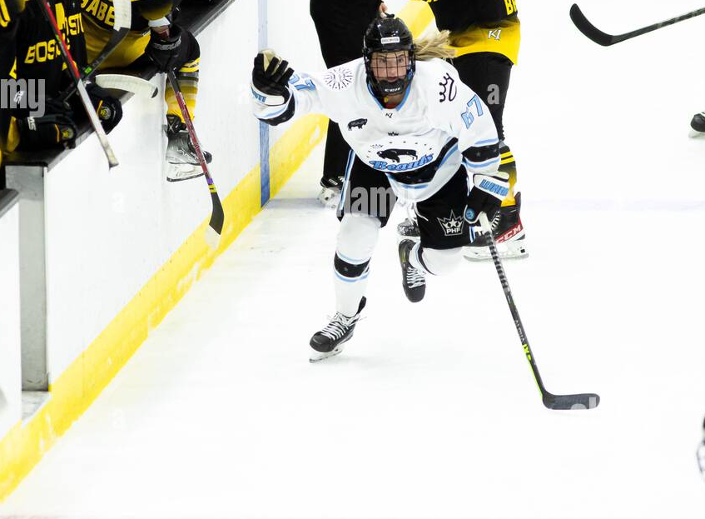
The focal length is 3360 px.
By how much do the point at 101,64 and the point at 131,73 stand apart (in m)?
0.16

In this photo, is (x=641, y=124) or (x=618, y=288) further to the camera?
(x=641, y=124)

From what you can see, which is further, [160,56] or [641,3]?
[641,3]

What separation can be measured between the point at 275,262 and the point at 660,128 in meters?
3.49

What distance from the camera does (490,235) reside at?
9724 mm

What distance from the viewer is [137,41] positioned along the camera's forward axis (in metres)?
10.8

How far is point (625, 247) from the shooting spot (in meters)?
12.4

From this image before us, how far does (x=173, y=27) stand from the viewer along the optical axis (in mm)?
10867

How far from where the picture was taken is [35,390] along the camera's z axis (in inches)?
358

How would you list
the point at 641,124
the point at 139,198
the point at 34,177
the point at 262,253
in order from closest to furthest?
1. the point at 34,177
2. the point at 139,198
3. the point at 262,253
4. the point at 641,124

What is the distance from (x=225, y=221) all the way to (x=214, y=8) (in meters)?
0.89

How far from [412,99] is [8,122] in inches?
47.0

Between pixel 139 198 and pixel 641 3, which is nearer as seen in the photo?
pixel 139 198

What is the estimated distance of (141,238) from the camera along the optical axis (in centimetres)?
1057

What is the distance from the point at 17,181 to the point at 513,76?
780 cm

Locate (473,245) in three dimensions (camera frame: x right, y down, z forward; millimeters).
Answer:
(393, -46, 10951)

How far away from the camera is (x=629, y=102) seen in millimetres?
15966

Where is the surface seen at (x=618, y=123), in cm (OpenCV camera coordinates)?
(122, -62, 1543)

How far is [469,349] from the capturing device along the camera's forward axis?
34.8 ft

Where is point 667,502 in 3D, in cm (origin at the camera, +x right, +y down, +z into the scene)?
(79, 61, 837)

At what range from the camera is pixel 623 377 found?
1004 cm

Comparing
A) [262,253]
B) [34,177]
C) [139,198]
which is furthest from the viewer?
[262,253]

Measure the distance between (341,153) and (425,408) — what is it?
12.5 ft
